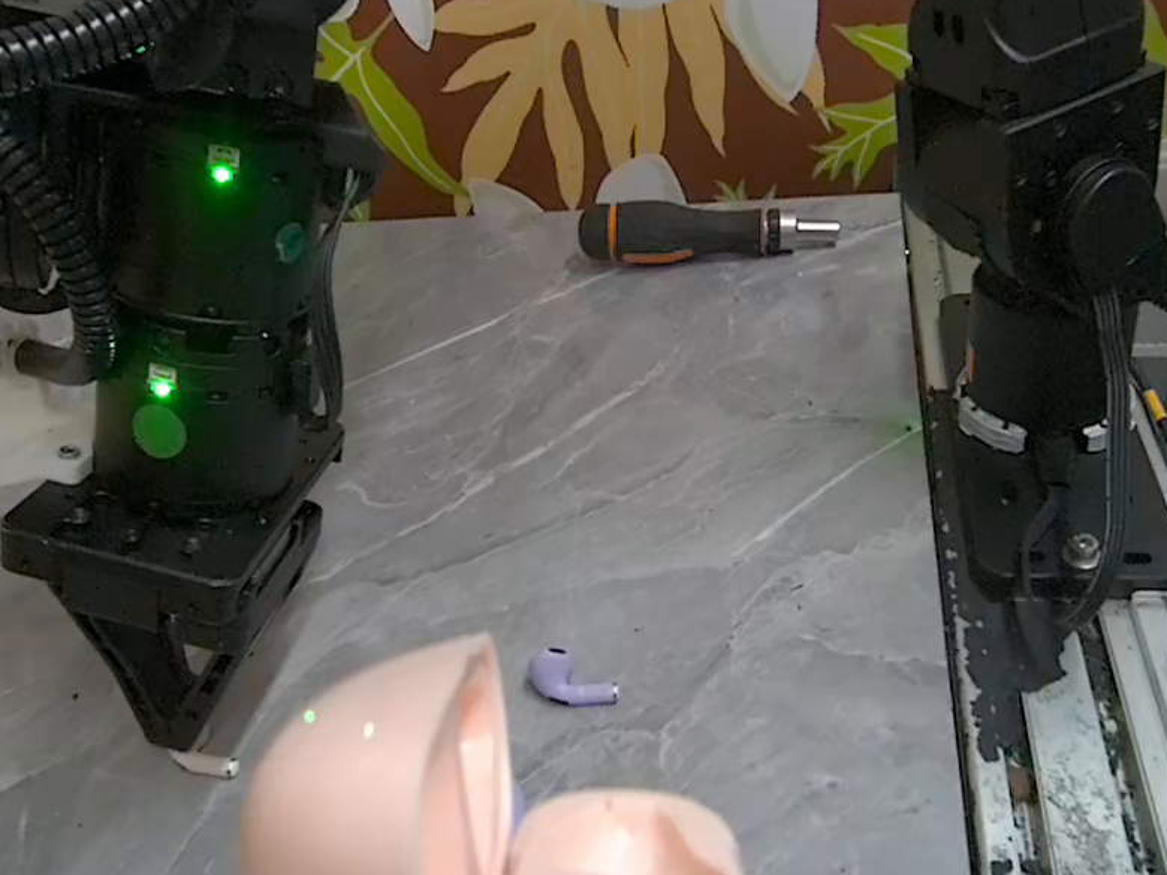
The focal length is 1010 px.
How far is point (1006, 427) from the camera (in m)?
0.410
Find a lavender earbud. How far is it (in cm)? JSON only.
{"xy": [548, 673], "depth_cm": 35.6}
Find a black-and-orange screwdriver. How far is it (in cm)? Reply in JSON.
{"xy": [627, 231], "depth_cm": 59.8}
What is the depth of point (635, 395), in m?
0.503
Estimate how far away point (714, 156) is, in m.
0.714
